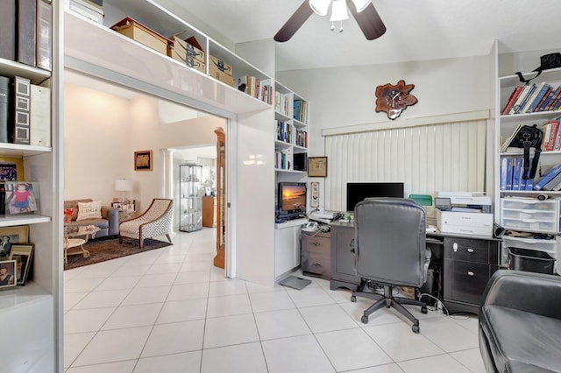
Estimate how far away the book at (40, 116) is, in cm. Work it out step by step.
Edges: (40, 86), (40, 146)
Real size ≈ 27.0 cm
Apparent size = 146 - 86 = 60 px
Focal length ≈ 240 px
Depth = focal length · real size / apparent size = 240 · 27.0 / 60 = 108.0 cm
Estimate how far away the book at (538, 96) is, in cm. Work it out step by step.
Edges: (546, 83), (527, 112)
Real size ≈ 33.1 cm
Apparent size = √((546 - 527)² + (112 - 83)²) = 35 px
Depth = focal length · real size / apparent size = 240 · 33.1 / 35 = 227.0 cm
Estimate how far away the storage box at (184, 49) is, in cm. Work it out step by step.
Edges: (169, 44), (205, 61)
Real size ≈ 30.2 cm
Apparent size = √((205 - 169)² + (61 - 44)²) = 40 px
Depth = focal length · real size / apparent size = 240 · 30.2 / 40 = 181.2 cm
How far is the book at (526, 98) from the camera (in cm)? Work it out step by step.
Edges: (536, 84), (517, 113)
Real size ≈ 33.2 cm
Apparent size = √((536 - 517)² + (113 - 84)²) = 35 px
Depth = focal length · real size / apparent size = 240 · 33.2 / 35 = 227.7 cm
